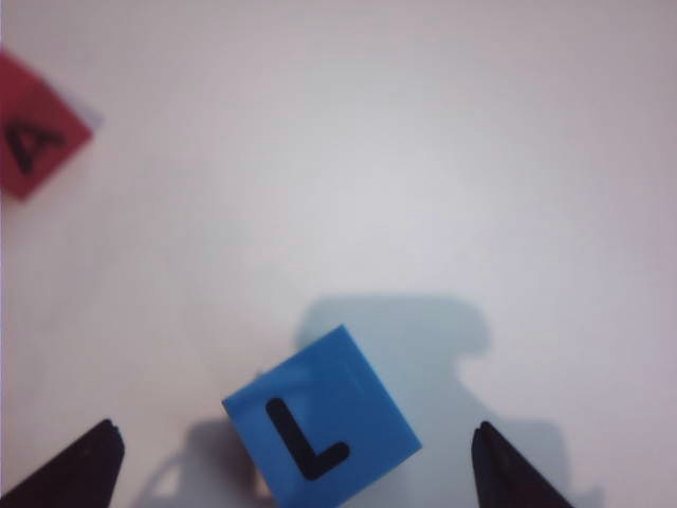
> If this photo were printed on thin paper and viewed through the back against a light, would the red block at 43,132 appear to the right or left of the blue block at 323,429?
Right
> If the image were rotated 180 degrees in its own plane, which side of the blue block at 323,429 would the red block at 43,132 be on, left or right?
Right
